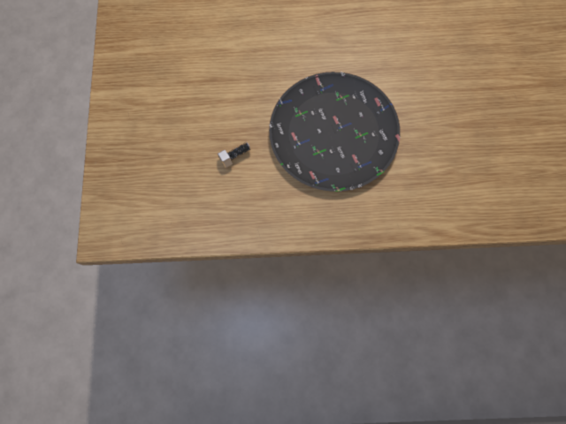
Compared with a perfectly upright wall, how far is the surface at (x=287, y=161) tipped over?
65 deg
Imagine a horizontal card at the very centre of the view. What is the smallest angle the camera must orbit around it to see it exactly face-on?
16 deg
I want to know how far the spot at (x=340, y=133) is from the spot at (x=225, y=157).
0.19 meters
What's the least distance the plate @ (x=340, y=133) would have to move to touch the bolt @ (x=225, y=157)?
0.03 meters
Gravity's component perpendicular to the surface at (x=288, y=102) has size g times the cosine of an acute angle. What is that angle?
25 deg
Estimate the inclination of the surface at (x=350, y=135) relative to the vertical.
90 deg
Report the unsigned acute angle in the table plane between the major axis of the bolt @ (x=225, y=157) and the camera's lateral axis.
30 deg
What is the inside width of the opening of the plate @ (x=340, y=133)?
0.20 meters
